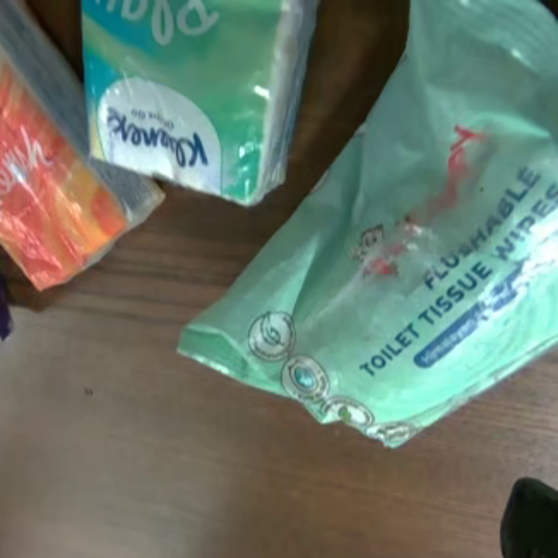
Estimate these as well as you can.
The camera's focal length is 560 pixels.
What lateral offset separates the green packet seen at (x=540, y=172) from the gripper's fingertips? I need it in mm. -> right by 59 mm
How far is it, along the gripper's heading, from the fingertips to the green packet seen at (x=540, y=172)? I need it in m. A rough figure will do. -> roughly 0.03 m
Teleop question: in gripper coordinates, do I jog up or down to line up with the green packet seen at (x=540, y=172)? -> up
